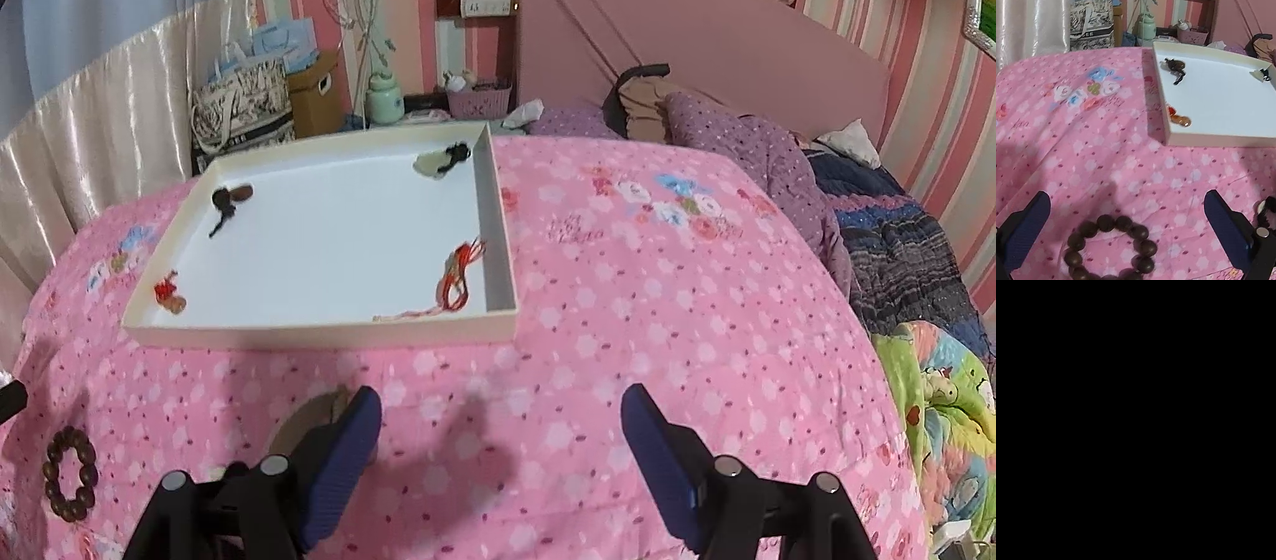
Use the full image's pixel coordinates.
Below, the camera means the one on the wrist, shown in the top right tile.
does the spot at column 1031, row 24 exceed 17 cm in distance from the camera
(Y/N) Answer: Y
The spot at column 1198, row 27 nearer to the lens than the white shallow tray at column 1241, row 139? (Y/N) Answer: N
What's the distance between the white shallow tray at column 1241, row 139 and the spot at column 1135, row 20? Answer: 111.1 cm
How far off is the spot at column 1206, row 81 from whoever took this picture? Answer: 34.5 cm
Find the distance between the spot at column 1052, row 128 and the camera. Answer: 24.9 cm
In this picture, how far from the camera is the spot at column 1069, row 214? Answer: 19.5 cm
